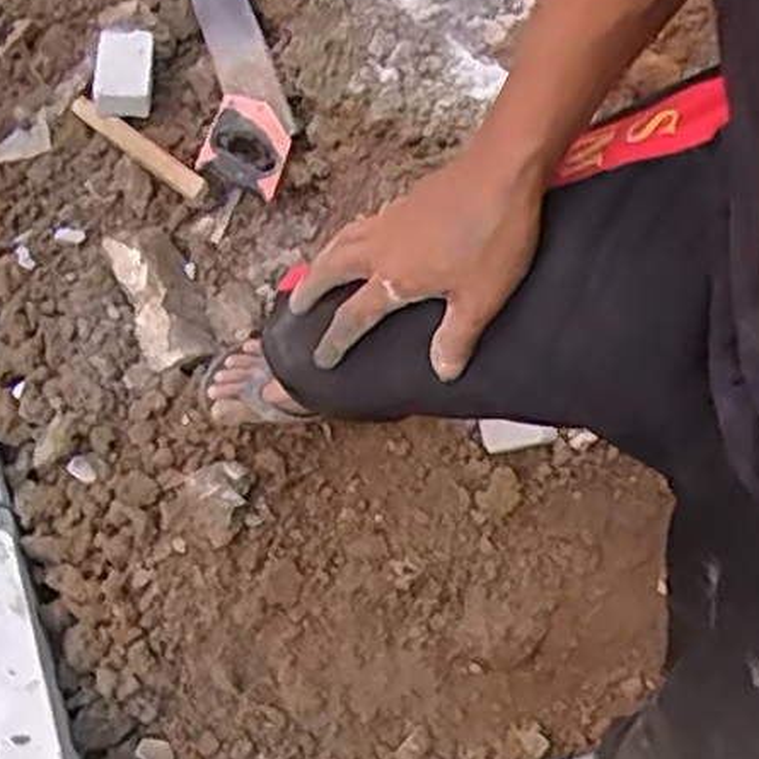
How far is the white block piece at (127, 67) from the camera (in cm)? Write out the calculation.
Endpoints: (123, 28), (123, 119)
Physical size ~ 12.6 cm
Size in pixels = 119 - 28 = 91 px
Focal length ~ 950 px
Depth = focal length * physical size / size in pixels = 950 * 12.6 / 91 = 131.5 cm
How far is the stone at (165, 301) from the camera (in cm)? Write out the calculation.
Endpoints: (136, 230), (186, 364)
Physical size ~ 17.7 cm
Size in pixels = sqrt((186 - 136)**2 + (364 - 230)**2) = 143 px
Depth = focal length * physical size / size in pixels = 950 * 17.7 / 143 = 117.6 cm
